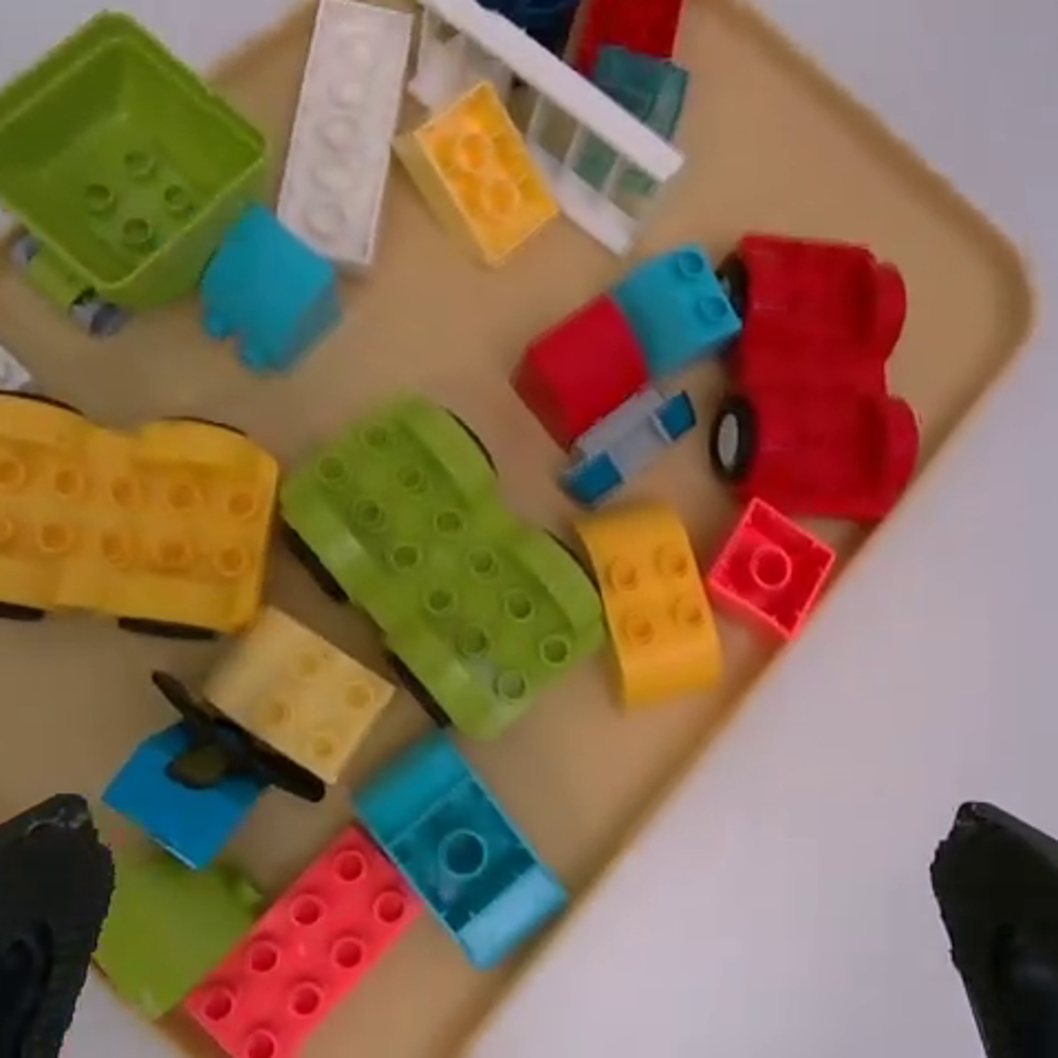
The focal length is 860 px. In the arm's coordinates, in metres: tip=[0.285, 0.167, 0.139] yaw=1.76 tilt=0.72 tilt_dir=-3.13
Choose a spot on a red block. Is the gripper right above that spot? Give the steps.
Red block: pixel (347, 909)
Going straight down, the gripper lands at: (440, 793)
Offset right in the image: about -0.024 m
Offset up in the image: about -0.032 m
Image right, in the arm's axes = (cos(yaw), sin(yaw)) = (cos(1.76), sin(1.76)) = (-0.188, 0.982)
Image up, in the arm's axes = (-sin(yaw), cos(yaw)) = (-0.982, -0.188)
Move = offset right * image right + offset up * image up = -0.024 * (-0.188, 0.982) + (-0.032) * (-0.982, -0.188) = (0.036, -0.018) m
New position = tip + move = (0.285, 0.167) + (0.036, -0.018) = (0.321, 0.149) m
Distance to move = sqrt(0.036^2 + (-0.018)^2) = 0.040 m
Lined up (within 0.02 m)? 0.040 >= 0.02, so no
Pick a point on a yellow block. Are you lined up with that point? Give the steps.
Yellow block: pixel (640, 549)
Going straight down, the gripper lands at: (440, 793)
Offset right in the image: about 0.060 m
Offset up in the image: about 0.070 m
Image right, in the arm's axes = (cos(yaw), sin(yaw)) = (cos(1.76), sin(1.76)) = (-0.188, 0.982)
Image up, in the arm's axes = (-sin(yaw), cos(yaw)) = (-0.982, -0.188)
Move = offset right * image right + offset up * image up = 0.060 * (-0.188, 0.982) + 0.070 * (-0.982, -0.188) = (-0.080, 0.046) m
New position = tip + move = (0.285, 0.167) + (-0.080, 0.046) = (0.205, 0.213) m
Distance to move = sqrt((-0.080)^2 + 0.046^2) = 0.092 m
Lined up (within 0.02 m)? 0.092 >= 0.02, so no
